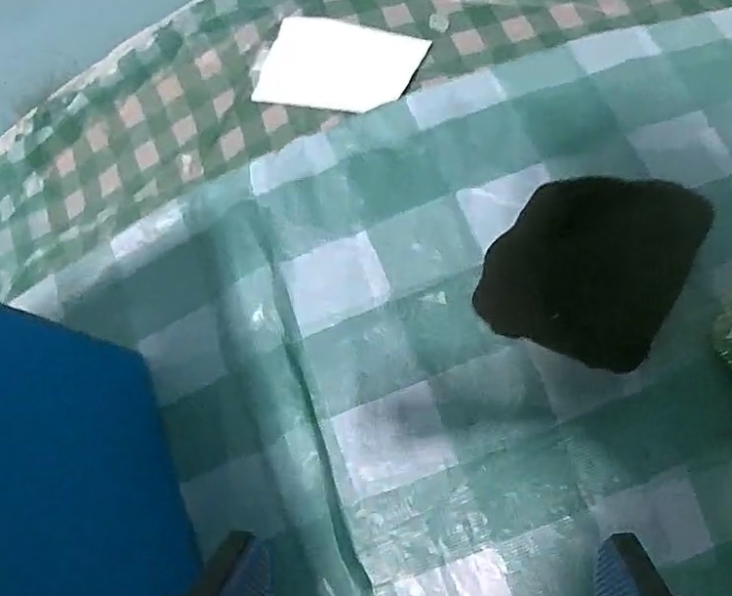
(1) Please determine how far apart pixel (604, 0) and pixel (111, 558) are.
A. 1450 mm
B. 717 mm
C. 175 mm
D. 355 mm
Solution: B.
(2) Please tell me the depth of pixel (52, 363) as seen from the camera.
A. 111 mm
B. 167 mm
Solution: B.
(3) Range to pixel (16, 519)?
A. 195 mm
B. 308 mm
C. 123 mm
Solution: C.
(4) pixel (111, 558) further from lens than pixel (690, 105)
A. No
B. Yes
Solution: A.
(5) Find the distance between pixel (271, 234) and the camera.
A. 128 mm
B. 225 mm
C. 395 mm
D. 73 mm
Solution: B.
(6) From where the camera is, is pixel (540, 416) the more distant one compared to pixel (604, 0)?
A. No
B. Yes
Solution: A.
